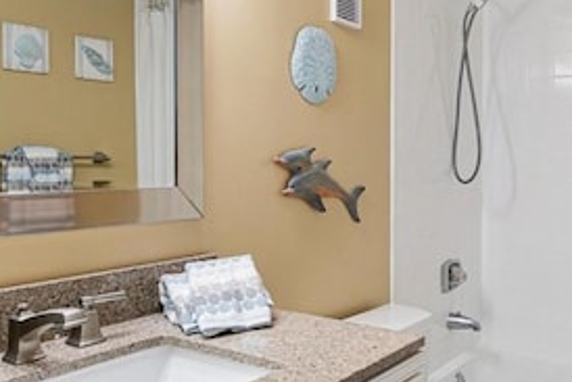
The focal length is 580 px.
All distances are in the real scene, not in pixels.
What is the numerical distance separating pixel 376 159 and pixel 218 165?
731 mm

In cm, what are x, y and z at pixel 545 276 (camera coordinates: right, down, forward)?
(121, 39, 259)

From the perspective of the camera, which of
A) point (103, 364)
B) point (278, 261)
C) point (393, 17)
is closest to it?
point (103, 364)

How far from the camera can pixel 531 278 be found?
2.63 metres

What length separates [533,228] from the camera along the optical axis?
2627mm

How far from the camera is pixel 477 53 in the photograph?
2.66 m

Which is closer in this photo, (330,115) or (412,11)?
(330,115)

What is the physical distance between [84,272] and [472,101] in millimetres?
1895

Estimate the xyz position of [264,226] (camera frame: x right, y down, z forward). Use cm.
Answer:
(-5, 9, 160)

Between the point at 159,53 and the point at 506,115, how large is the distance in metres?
1.90

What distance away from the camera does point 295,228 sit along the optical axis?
1703 mm

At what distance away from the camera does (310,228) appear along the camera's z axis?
1.75 m

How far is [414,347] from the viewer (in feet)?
3.71

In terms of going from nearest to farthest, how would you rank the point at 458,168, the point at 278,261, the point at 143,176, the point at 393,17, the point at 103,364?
the point at 103,364
the point at 143,176
the point at 278,261
the point at 393,17
the point at 458,168

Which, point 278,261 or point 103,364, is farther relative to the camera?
point 278,261

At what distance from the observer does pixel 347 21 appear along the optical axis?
5.95 feet

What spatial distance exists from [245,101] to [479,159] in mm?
1447

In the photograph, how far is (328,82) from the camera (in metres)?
1.75

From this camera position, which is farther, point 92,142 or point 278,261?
point 278,261

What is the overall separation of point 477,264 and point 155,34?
1.97m

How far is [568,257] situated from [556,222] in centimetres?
17

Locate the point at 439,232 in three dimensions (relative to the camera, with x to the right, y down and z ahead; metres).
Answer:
(0.66, 0.17, 2.42)

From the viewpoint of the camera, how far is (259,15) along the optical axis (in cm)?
155
